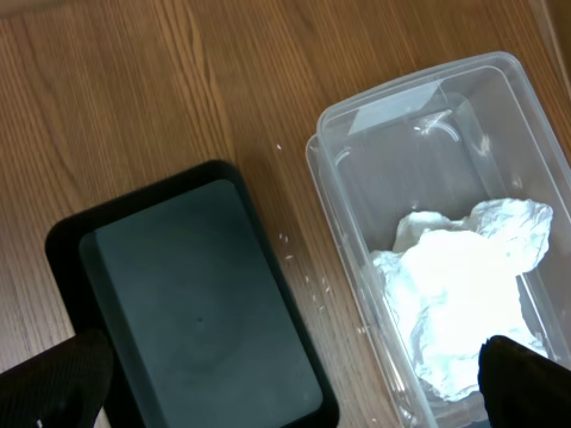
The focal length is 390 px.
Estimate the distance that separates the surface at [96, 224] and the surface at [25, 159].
4.0in
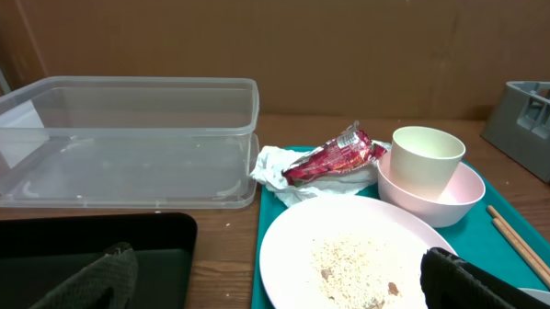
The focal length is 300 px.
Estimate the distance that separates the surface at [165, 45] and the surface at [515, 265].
23.6in
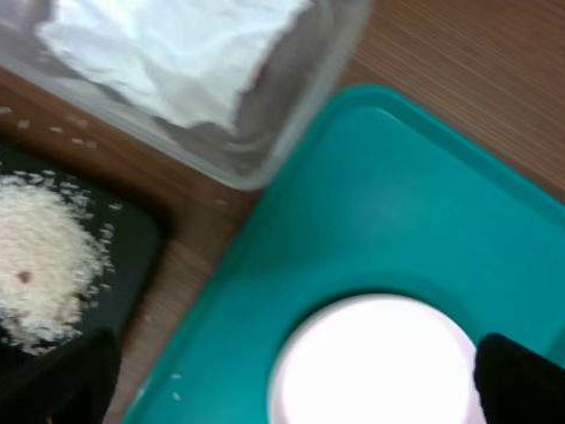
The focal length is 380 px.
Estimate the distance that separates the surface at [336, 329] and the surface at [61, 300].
9.6in
